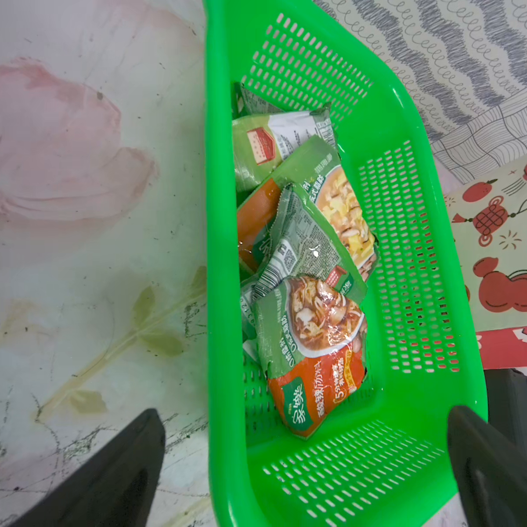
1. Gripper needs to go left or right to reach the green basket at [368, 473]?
right
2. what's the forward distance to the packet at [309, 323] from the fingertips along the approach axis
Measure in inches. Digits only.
4.6
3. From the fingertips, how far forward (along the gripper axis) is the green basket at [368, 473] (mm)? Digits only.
59
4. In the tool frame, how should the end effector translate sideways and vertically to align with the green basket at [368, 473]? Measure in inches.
right by 1.7 and down by 5.3
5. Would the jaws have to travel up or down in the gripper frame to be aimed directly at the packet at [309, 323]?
down
